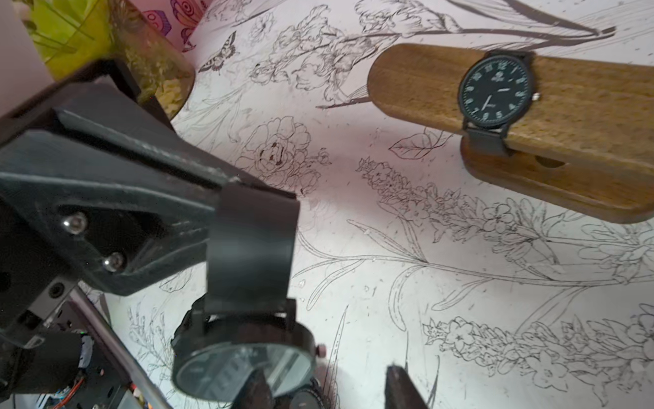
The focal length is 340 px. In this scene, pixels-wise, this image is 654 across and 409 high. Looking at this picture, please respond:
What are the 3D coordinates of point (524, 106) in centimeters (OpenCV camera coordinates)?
(10.8, -5.0, 18.4)

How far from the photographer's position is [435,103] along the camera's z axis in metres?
0.22

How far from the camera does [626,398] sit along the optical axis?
18.8 cm

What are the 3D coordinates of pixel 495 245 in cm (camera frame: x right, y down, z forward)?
(12.3, 2.7, 24.9)

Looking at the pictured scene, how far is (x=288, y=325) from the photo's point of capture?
0.09 metres

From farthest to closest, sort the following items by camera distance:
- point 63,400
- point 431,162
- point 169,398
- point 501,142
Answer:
point 63,400
point 169,398
point 431,162
point 501,142

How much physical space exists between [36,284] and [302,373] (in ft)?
0.34

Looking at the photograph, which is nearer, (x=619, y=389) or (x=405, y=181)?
(x=619, y=389)

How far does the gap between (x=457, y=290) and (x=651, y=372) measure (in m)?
0.11

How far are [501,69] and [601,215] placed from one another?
0.11 m

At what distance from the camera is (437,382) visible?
9.20 inches

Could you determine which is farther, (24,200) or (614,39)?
(614,39)

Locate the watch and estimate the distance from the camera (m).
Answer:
[238,354], 0.083 m

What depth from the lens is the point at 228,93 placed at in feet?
1.65

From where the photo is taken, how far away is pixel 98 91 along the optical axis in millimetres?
120

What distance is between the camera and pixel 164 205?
0.333 feet

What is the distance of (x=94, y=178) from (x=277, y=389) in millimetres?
78

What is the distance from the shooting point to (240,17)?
579 millimetres
